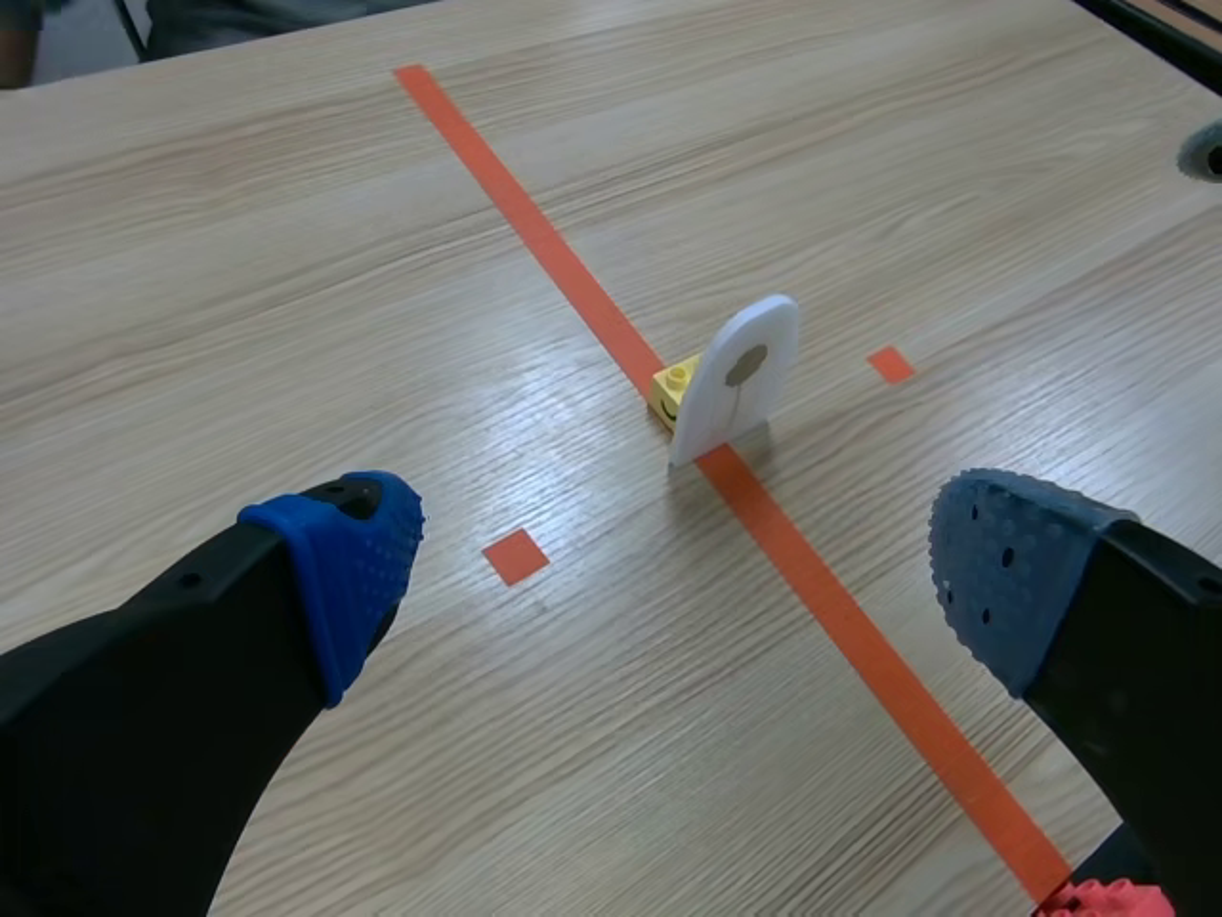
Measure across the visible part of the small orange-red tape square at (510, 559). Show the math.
Actual size ≈ 1.9 cm
Edge pixels: (496, 569), (536, 543)
Size in pixels = √((536 − 496)² + (569 − 543)²) = 48 px
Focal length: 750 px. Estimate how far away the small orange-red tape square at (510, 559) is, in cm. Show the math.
Depth = focal length × actual size ÷ size in pixels = 750 × 1.9 ÷ 48 = 29.7 cm
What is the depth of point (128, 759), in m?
0.067
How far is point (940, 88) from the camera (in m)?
0.525
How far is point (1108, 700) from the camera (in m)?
0.084
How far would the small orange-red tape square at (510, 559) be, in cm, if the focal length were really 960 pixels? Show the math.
Depth = focal length × actual size ÷ size in pixels = 960 × 1.9 ÷ 48 = 38.0 cm
